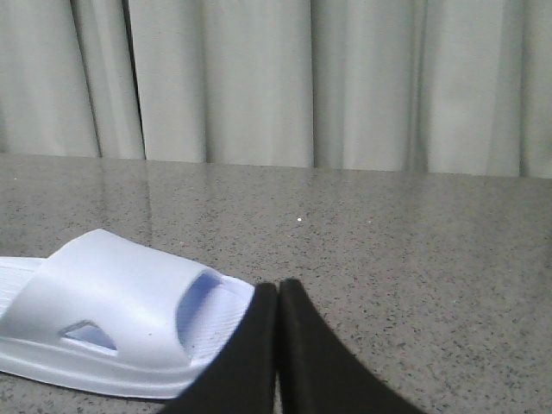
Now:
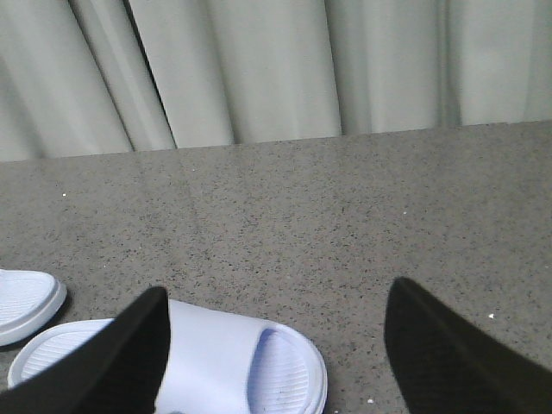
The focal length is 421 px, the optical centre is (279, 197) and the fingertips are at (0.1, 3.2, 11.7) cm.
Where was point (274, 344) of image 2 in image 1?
[218, 295]
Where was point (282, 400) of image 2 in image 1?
[216, 339]
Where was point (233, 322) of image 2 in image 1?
[168, 259]
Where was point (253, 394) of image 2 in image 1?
[184, 334]
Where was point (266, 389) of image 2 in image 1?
[200, 331]
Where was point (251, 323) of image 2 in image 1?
[188, 263]
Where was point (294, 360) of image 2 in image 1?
[235, 308]
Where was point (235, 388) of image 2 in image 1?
[164, 311]
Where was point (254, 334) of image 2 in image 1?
[190, 273]
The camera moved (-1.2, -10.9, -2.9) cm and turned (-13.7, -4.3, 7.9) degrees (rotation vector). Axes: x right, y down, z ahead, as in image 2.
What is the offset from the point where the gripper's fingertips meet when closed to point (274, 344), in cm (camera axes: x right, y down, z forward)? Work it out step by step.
Same point in image 1: (218, 295)
Lens distortion: small
With the camera's turn undone = (218, 295) rotated by (13.7, 4.3, -7.9) degrees = (258, 198)
Disparity in y = 198 − 344 = -146 px
Pixels from centre = 198 − 197 = 1 px
Depth = (focal length × move down − pixels from centre × move ahead) / disparity = (421 × (-10.9) − 1 × (-2.9)) / (-146) = (-4588.9 − (-2.9)) / (-146) = -4586 / (-146) = 31.4 cm
Right of the camera = (x − centre x) × depth / focal length = (274 − 279) × 31.4 / 421 = -0.4 cm
Down from the camera = (y − centre y) × depth / focal length = (344 − 197) × 31.4 / 421 = 11.0 cm
Offset = (right, down, depth) − fingertips = (-0.4, 11.0, 31.4) − (0.1, 3.2, 11.7) = (-0.5, 7.8, 19.7) cm
Is that point where the fingertips would close? no
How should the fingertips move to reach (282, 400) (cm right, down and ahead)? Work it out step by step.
Same point in image 1: (216, 339)
Lens distortion: small
With the camera's turn undone = (216, 339) rotated by (13.7, 4.3, -7.9) degrees = (263, 238)
Disparity in y = 238 − 400 = -162 px
Pixels from centre = 238 − 197 = 41 px
Depth = (focal length × move down − pixels from centre × move ahead) / disparity = (421 × (-10.9) − 41 × (-2.9)) / (-162) = (-4588.9 − (-118.9)) / (-162) = -4470 / (-162) = 27.6 cm
Right of the camera = (x − centre x) × depth / focal length = (282 − 279) × 27.6 / 421 = 0.2 cm
Down from the camera = (y − centre y) × depth / focal length = (400 − 197) × 27.6 / 421 = 13.3 cm
Offset = (right, down, depth) − fingertips = (0.2, 13.3, 27.6) − (0.1, 3.2, 11.7) = (0.1, 10.1, 15.9) cm
Is that point where the fingertips would close? no
